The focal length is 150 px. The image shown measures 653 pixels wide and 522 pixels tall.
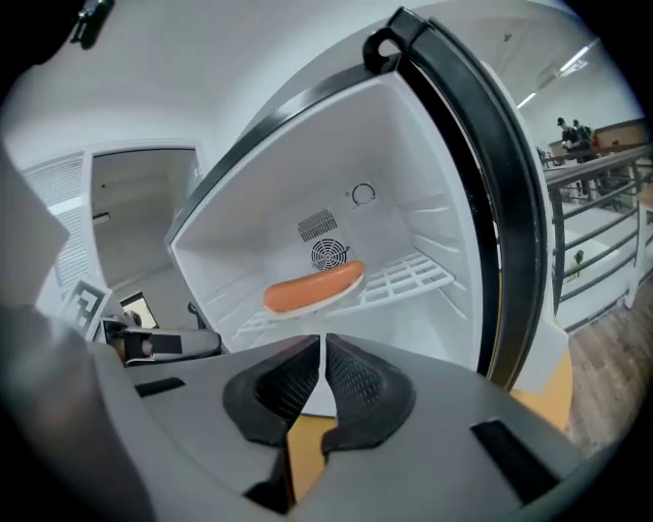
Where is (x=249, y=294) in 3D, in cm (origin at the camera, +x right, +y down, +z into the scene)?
(-17.3, 8.2, 32.4)

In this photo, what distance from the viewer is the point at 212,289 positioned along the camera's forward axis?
250 millimetres

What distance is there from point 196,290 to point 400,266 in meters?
0.350

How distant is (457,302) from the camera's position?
14.3cm

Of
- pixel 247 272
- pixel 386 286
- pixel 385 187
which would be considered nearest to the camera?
pixel 386 286

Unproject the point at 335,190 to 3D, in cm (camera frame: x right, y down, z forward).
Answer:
(2.0, -14.3, 30.9)

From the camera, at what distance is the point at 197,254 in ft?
0.790

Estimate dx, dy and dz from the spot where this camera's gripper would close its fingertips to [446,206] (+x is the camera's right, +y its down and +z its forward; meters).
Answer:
(0.110, -0.097, 0.002)

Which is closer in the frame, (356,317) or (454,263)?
(454,263)

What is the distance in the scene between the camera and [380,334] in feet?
1.174

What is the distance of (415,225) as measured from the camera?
21.9cm

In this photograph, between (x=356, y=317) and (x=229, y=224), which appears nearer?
(x=229, y=224)

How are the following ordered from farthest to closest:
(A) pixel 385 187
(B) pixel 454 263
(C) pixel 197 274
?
(A) pixel 385 187, (C) pixel 197 274, (B) pixel 454 263

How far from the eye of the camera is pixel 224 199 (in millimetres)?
167

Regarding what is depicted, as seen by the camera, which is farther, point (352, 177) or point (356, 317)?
point (356, 317)

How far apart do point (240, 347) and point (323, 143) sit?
13.99 inches

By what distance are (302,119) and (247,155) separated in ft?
0.203

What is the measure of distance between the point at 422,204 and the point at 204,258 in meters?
0.364

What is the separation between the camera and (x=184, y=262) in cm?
21.5

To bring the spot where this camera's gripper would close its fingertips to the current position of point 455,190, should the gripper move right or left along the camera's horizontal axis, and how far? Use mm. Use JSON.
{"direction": "right", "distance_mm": 105}

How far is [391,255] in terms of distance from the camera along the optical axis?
0.313 metres

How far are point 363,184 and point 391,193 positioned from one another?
5.8 cm

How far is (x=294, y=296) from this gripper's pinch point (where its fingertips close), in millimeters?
129

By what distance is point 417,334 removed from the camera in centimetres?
30.6

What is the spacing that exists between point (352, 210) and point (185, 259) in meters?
0.335

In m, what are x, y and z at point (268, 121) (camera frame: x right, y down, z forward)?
(-0.052, -0.124, 0.109)

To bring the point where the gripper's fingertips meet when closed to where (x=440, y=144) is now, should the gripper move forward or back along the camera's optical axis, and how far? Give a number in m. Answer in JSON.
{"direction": "back", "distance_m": 0.023}
